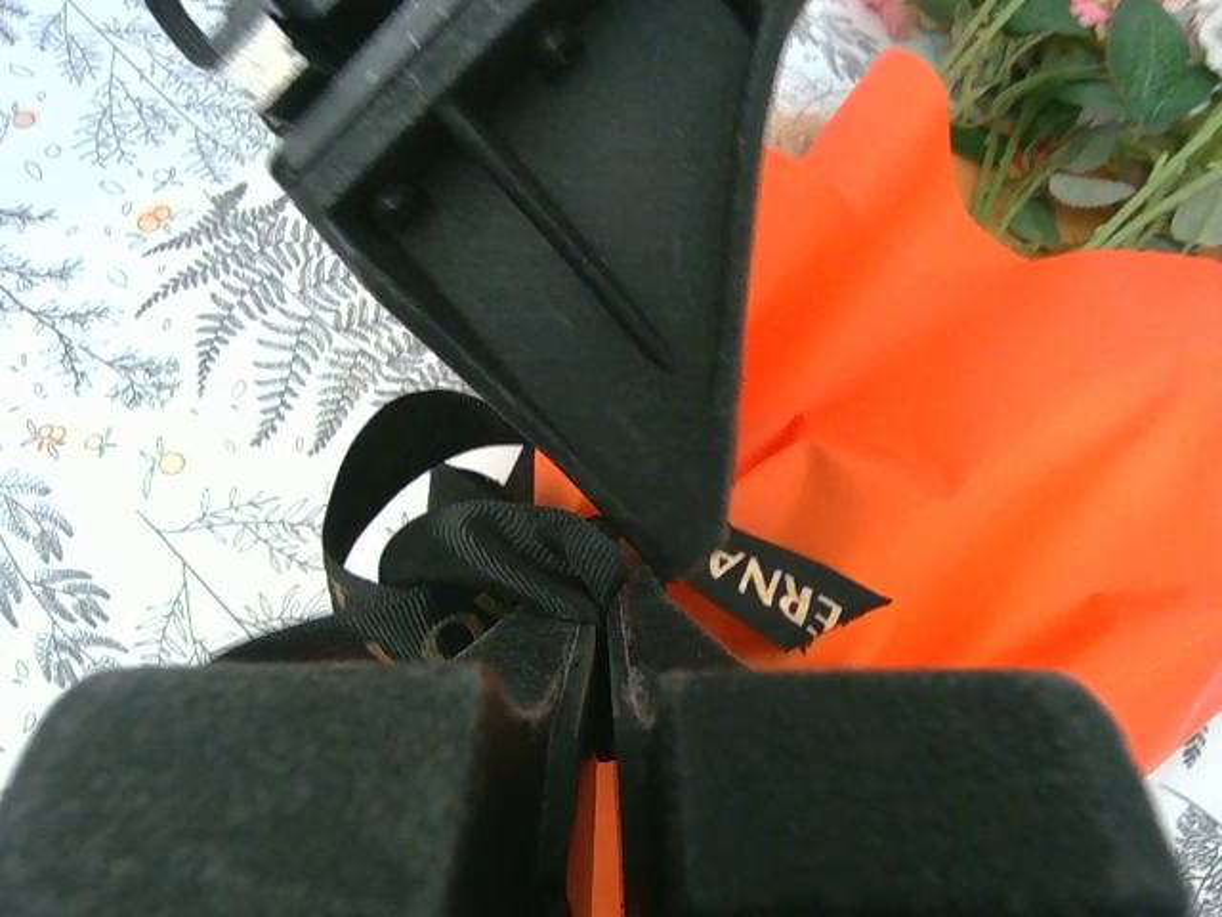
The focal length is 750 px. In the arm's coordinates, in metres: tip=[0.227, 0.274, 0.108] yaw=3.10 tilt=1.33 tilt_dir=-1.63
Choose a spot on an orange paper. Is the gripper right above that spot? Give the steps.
Orange paper: pixel (955, 440)
Spot straight below the gripper: (606, 552)
Offset right in the picture ≈ 0.100 m
Offset up in the picture ≈ 0.049 m
Picture right, in the arm's axes = (cos(yaw), sin(yaw)) = (cos(3.10), sin(3.10)) = (-0.999, 0.042)
Picture up, in the arm's axes = (-sin(yaw), cos(yaw)) = (-0.042, -0.999)
Move = offset right * picture right + offset up * picture up = 0.100 * (-0.999, 0.042) + 0.049 * (-0.042, -0.999) = (-0.102, -0.045) m
Target = tip + move = (0.227, 0.274) + (-0.102, -0.045) = (0.125, 0.229) m
Distance to move = sqrt((-0.102)^2 + (-0.045)^2) = 0.111 m
Lined up (within 0.02 m)? 0.111 >= 0.02, so no
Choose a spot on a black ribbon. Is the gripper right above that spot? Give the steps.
Black ribbon: pixel (487, 554)
Spot straight below the gripper: (606, 552)
Offset right in the picture ≈ -0.022 m
Offset up in the picture ≈ -0.009 m
Picture right, in the arm's axes = (cos(yaw), sin(yaw)) = (cos(3.10), sin(3.10)) = (-0.999, 0.042)
Picture up, in the arm's axes = (-sin(yaw), cos(yaw)) = (-0.042, -0.999)
Move = offset right * picture right + offset up * picture up = -0.022 * (-0.999, 0.042) + (-0.009) * (-0.042, -0.999) = (0.022, 0.008) m
Target = tip + move = (0.227, 0.274) + (0.022, 0.008) = (0.249, 0.282) m
Distance to move = sqrt(0.022^2 + 0.008^2) = 0.023 m
Lined up (within 0.02 m)? 0.023 >= 0.02, so no
